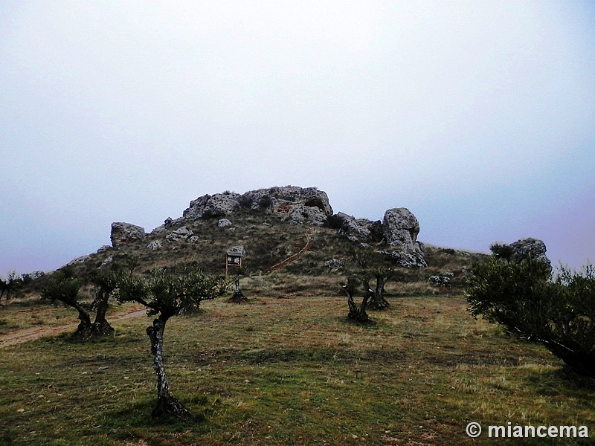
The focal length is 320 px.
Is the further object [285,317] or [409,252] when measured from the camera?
[409,252]

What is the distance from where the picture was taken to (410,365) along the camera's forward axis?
1712 centimetres

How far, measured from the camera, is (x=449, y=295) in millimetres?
46031

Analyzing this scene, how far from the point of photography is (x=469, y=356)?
1911cm

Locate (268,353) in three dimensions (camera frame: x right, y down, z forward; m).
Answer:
(-1.70, 7.74, 19.20)

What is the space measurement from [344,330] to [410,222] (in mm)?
57937

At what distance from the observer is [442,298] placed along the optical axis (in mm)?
43781

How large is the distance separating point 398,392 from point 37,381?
1584 centimetres

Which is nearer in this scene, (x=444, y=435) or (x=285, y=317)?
(x=444, y=435)

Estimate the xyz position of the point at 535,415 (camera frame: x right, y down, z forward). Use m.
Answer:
(8.03, 6.50, 10.91)

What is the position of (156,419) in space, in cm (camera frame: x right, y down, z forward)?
(-437, 610, 1005)

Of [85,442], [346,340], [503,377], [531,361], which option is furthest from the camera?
[346,340]

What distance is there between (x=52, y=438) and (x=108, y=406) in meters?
2.44

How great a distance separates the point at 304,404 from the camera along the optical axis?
38.7 feet

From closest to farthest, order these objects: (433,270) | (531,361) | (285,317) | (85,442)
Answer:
(85,442), (531,361), (285,317), (433,270)

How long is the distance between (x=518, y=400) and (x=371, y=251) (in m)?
55.8

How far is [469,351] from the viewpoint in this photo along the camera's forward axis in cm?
2023

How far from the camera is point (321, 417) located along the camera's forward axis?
10.7 meters

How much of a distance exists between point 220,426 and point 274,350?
399 inches

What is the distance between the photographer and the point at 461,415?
36.4 ft

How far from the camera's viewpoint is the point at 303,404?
464 inches

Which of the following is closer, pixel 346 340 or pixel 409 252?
pixel 346 340

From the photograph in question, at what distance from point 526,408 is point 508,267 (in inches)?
244
